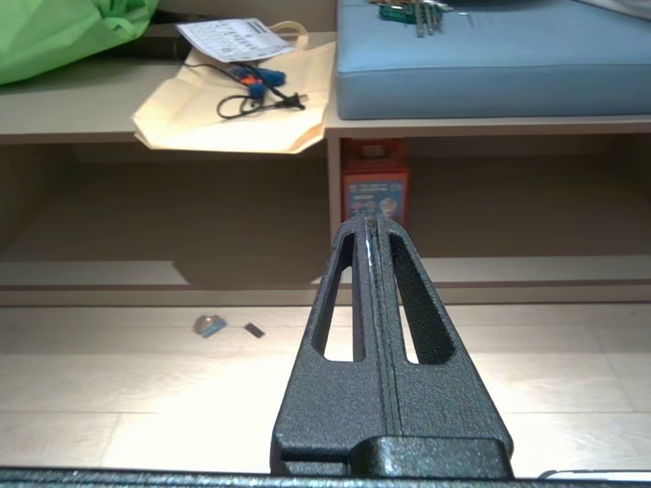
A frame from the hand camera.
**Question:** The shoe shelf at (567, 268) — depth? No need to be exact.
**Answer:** 92 centimetres

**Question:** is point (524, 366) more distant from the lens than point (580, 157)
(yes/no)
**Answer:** no

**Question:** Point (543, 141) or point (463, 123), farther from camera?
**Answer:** point (543, 141)

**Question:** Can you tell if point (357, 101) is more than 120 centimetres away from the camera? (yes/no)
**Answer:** no

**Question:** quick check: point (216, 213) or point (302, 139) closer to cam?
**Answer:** point (302, 139)

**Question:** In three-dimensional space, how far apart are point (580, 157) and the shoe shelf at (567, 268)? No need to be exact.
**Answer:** 47 centimetres

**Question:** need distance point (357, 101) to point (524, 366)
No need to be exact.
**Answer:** 58 centimetres

